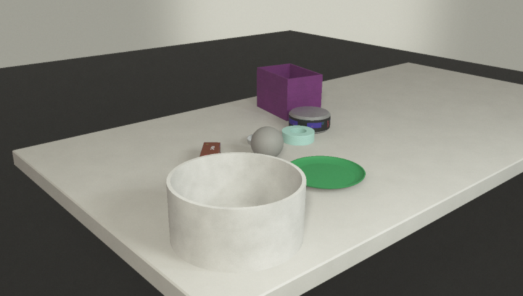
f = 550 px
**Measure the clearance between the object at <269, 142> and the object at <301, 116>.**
121mm

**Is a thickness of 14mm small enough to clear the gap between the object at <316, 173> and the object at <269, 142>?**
Yes

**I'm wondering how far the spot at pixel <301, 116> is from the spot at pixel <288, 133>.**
65mm

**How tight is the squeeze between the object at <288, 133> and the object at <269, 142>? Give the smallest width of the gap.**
54mm

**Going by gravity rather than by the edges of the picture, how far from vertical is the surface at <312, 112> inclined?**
90°

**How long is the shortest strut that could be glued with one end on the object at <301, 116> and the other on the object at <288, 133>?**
5mm

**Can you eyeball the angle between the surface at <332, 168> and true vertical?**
90°

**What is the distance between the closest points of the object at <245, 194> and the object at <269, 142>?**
158mm

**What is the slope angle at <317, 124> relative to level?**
90°

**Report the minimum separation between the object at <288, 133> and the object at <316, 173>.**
79mm

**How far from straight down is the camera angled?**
69°

